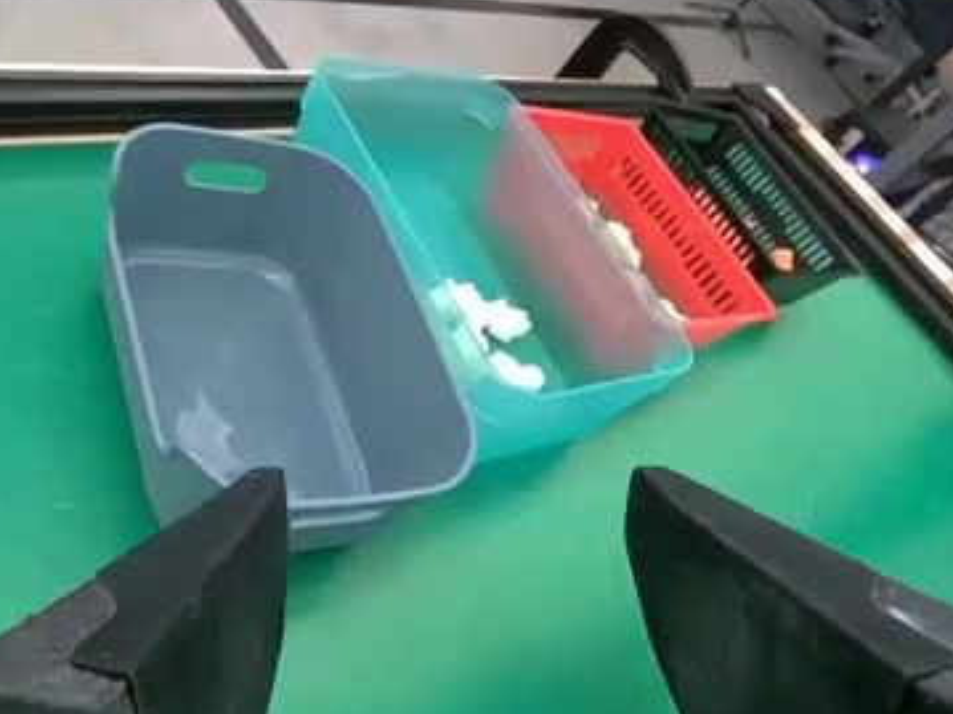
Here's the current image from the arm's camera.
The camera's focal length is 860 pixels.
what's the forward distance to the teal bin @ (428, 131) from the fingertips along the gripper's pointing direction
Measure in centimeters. Moving straight along its axis, the tool tip reaches the level of the teal bin @ (428, 131) after 37.2 centimeters.
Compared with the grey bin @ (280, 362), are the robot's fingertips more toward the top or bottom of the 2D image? The robot's fingertips are nearer the bottom of the 2D image than the grey bin @ (280, 362).
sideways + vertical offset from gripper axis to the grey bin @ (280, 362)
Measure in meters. The sideways and vertical offset from the gripper's axis to the grey bin @ (280, 362) is 0.051 meters to the left and 0.063 meters down.
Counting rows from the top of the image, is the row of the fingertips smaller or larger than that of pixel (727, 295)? The row number is larger for the fingertips.
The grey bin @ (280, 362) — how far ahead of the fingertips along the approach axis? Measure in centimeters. In the gripper's forward direction, the gap from the tips to the grey bin @ (280, 362) measures 22.8 centimeters.
